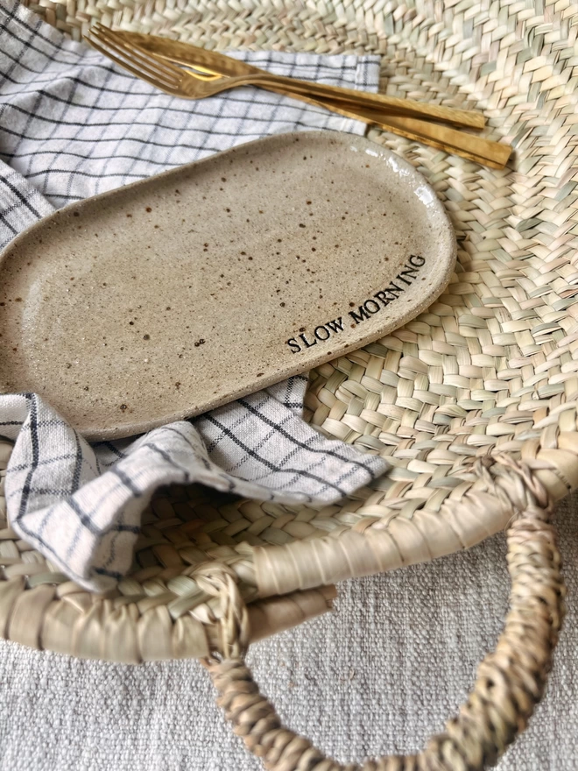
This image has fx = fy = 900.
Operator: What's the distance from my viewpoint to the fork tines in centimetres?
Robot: 43.4 cm
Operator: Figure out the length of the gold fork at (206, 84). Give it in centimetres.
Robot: 20.7 cm
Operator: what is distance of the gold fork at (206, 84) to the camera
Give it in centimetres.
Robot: 43.4 cm
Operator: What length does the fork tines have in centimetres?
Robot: 5.2 cm
